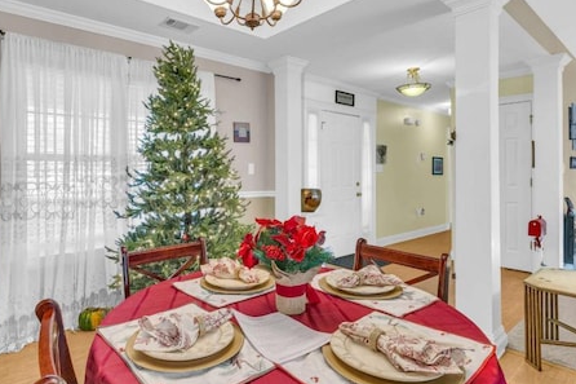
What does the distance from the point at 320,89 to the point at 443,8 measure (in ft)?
7.38

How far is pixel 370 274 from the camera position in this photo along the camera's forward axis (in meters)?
1.57

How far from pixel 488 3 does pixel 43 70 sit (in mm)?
3030

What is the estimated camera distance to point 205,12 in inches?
108

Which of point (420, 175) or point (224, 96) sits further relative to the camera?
point (420, 175)

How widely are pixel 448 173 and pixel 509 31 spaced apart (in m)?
4.76

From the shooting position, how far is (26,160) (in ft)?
7.56

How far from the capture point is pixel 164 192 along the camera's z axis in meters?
2.55

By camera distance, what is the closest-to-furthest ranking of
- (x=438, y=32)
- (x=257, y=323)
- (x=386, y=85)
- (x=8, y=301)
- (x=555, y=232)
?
1. (x=257, y=323)
2. (x=8, y=301)
3. (x=438, y=32)
4. (x=555, y=232)
5. (x=386, y=85)

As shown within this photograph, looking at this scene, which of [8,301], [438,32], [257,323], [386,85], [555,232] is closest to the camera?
[257,323]

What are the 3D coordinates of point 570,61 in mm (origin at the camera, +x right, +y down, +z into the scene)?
(3210, -1532, 4619)

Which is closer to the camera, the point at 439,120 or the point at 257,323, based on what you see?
the point at 257,323

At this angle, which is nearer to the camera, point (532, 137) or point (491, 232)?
point (491, 232)

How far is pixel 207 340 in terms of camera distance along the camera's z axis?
98cm

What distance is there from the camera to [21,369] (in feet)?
6.97

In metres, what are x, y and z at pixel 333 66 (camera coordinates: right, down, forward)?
(0.51, -1.47, 4.26)

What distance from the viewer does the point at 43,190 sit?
2.39 meters

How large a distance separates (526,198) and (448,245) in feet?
5.92

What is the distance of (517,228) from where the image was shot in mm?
4830

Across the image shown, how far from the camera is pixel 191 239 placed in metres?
2.64

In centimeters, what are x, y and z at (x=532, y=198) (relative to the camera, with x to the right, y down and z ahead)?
(277, 5, 466)

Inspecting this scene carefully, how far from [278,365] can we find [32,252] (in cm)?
229

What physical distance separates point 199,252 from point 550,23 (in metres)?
3.93
